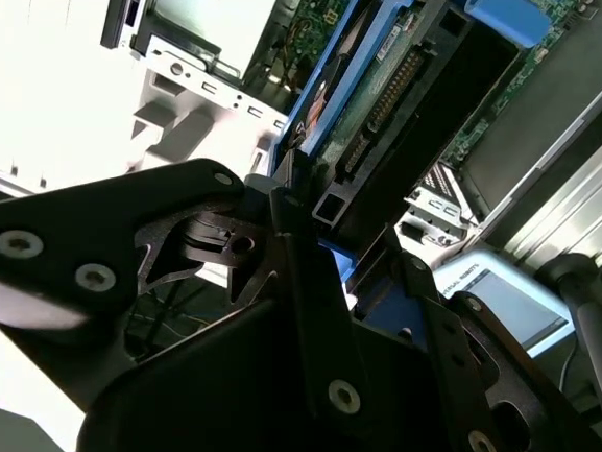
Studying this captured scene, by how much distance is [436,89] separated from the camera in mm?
116

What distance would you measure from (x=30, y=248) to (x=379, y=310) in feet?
0.294

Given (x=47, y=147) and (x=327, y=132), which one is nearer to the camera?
(x=327, y=132)

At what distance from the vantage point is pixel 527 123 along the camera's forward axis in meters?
0.379

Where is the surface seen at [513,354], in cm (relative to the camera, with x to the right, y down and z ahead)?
(5.5, 3.3, 10.6)

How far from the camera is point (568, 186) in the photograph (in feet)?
1.659

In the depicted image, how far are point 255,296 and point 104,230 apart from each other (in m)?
0.038

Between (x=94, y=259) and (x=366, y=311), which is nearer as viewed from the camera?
(x=94, y=259)

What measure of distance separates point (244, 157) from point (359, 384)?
46.0 cm

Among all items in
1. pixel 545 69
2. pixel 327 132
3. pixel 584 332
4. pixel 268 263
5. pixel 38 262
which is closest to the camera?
pixel 38 262

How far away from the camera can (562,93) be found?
0.344 meters

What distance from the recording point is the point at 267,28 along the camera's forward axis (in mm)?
321

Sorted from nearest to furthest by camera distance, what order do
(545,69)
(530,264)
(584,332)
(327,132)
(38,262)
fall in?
(38,262) < (327,132) < (545,69) < (584,332) < (530,264)

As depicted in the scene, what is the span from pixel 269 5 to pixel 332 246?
220 mm

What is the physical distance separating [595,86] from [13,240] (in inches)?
14.70

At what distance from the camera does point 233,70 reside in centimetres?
31.1

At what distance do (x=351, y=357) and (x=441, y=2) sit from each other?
95 millimetres

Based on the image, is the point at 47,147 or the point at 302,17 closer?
the point at 302,17

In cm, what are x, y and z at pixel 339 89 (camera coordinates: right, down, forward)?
(1.4, -5.0, 15.1)

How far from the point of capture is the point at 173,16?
0.964 feet

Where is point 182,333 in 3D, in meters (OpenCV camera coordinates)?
(-0.535, 0.484, 1.859)

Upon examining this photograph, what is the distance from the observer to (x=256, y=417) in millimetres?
64

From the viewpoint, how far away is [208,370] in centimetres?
6.8
